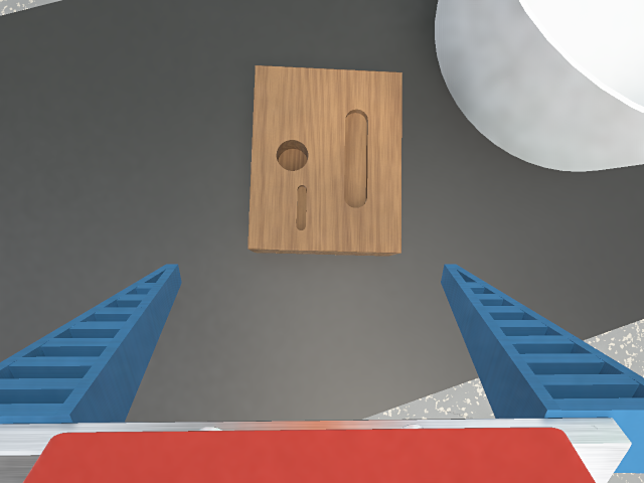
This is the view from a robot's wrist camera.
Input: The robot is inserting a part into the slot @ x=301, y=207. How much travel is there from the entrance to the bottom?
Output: 0.4 centimeters
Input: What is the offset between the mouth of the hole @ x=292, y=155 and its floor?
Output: 1.4 centimeters
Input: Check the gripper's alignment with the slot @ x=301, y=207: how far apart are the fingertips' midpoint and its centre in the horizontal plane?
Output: 3.6 centimeters
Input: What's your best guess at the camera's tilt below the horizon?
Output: 84 deg
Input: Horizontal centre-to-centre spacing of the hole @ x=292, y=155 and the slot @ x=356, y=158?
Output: 3.4 centimeters
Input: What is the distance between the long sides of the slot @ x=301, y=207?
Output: 0.5 centimeters
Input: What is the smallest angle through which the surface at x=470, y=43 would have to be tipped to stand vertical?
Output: 9 deg
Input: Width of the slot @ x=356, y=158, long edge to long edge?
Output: 1.2 centimeters
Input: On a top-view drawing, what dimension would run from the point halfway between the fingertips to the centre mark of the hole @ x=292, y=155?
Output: 6.4 centimeters
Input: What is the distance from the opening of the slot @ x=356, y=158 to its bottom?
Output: 0.5 centimeters
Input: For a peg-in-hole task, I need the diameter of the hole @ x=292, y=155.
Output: 1.7 centimeters
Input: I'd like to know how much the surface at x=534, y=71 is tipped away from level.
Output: 82 deg
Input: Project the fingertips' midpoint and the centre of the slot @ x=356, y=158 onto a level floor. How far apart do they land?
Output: 6.8 centimeters
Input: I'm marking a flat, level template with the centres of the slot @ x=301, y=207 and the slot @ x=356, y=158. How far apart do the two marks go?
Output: 4.0 centimeters
